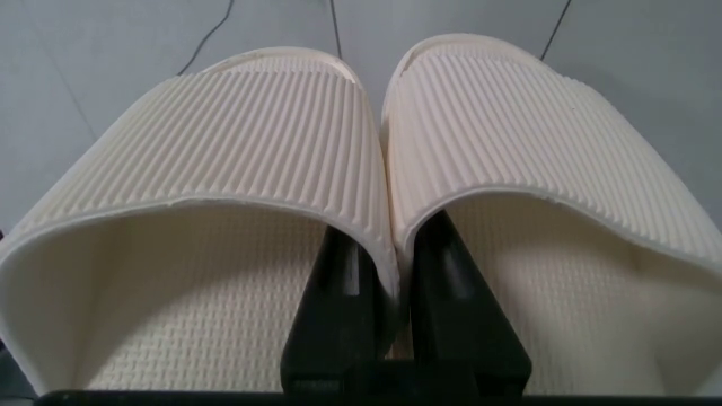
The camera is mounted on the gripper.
> Say whether the spot at (x=244, y=238) is located less than 20 cm from the camera that shot this. True or false?
True
> What's the as-the-crow-flies distance from the spot at (x=238, y=91) to the spot at (x=156, y=309), in cm? Leave out the unit.
8
> distance from camera to the spot at (x=65, y=301), in cm? Leave out the unit.
11
> From the camera's point of view, is the spot at (x=218, y=271) more than 30 cm away? True or false?
False
> Tell me the distance between the camera and the spot at (x=289, y=94). Report lengths in cm. Leave out the unit.
13
> what depth is the spot at (x=156, y=309) at
Report lengths in cm. Leave out the unit.
12
> The spot at (x=238, y=91) — depth, in cm? Leave out the unit.
13
